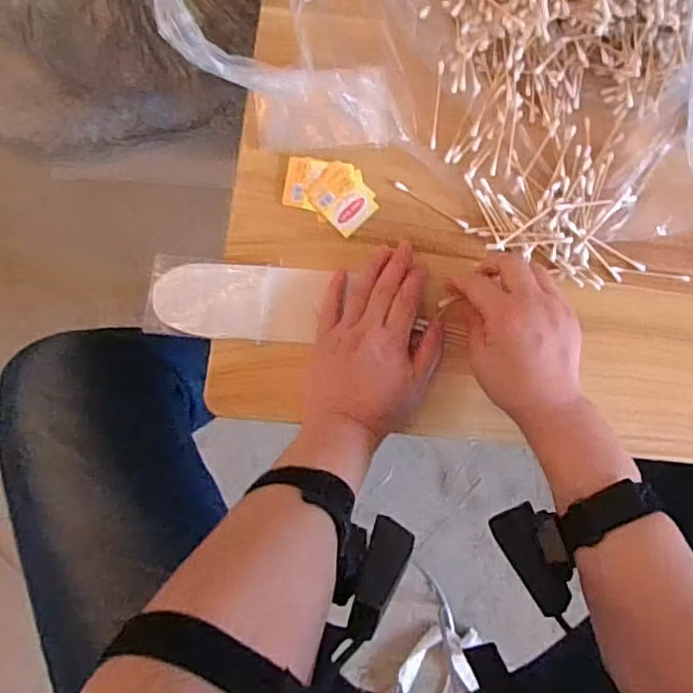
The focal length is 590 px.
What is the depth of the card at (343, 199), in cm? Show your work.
Endpoints: (319, 173), (367, 221)
Actual size ≈ 5.7 cm
Size in the image = √((367 - 319)² + (221 - 173)²) = 68 px
Depth = focal length · actual size / size in the image = 590 · 5.7 / 68 = 49.5 cm
